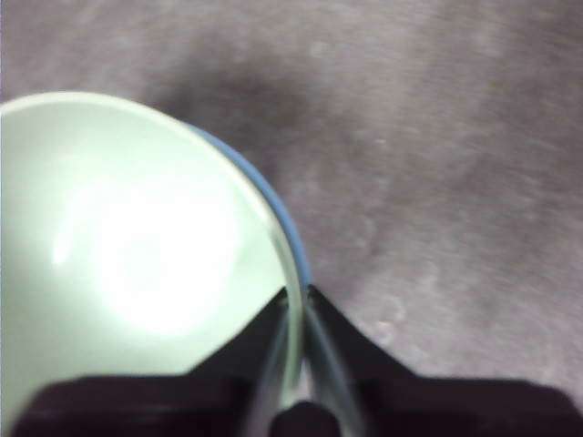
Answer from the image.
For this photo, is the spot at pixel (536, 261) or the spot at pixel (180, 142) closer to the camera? the spot at pixel (180, 142)
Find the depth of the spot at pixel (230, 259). approximately 16.1 cm
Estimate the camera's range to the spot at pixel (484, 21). approximately 17.8 cm
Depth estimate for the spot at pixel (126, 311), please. approximately 17.0 cm
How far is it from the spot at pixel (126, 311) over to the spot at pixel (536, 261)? approximately 17.5 cm
